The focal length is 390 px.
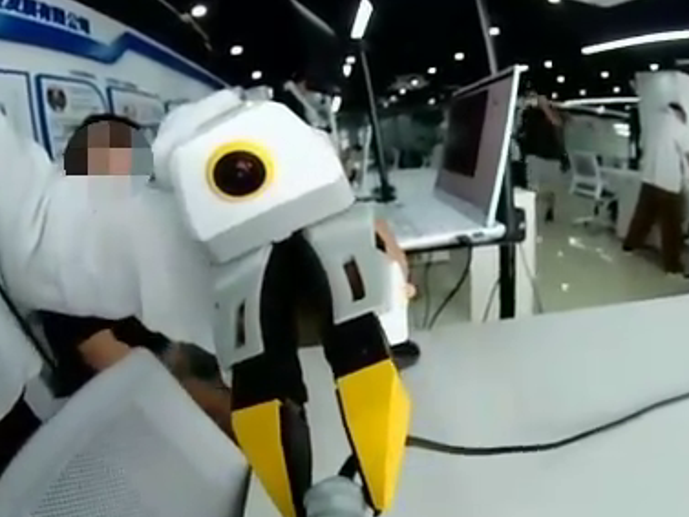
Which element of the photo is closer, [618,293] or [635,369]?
[635,369]

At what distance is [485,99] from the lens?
22.96 inches

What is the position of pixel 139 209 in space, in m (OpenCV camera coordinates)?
(-0.159, -0.046, 0.276)

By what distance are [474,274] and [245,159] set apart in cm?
194.7

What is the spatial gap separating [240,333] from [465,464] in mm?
266

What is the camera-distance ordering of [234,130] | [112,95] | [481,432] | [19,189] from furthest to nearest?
[112,95] → [481,432] → [19,189] → [234,130]

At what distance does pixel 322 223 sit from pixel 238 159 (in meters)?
0.051

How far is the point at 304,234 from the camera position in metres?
0.188

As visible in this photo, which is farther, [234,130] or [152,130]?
[152,130]

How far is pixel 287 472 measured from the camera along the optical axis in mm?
119

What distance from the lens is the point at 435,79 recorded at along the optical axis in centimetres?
484.9

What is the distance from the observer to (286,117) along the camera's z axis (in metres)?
0.168

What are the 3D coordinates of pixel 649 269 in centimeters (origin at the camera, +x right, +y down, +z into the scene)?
(257.8, -8.5, 255.7)

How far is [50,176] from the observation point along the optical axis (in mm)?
288

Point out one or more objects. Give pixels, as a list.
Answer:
- black cable (552, 444)

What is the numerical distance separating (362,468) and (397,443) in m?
0.015

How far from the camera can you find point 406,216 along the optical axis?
0.690 m

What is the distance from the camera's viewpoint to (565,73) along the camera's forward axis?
4.293m
